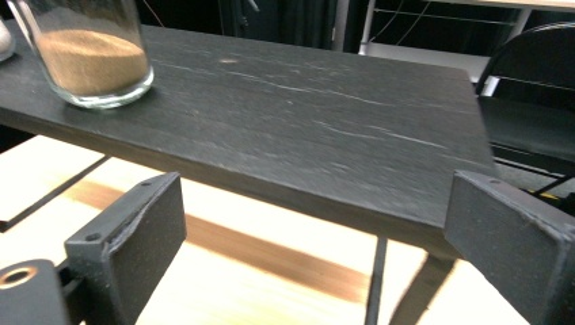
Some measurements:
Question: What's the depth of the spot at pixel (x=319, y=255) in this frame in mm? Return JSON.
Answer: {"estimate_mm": 330}

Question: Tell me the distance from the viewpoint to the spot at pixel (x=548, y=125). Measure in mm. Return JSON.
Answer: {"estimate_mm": 923}

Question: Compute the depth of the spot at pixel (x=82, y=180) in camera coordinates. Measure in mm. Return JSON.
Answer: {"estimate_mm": 409}

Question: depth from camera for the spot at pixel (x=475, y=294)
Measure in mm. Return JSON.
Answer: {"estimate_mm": 301}

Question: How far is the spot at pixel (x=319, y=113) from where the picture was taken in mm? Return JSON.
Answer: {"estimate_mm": 201}

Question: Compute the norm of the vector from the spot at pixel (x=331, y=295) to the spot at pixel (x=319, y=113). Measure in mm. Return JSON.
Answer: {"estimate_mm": 193}

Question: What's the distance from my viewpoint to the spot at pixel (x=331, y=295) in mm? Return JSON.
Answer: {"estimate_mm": 294}

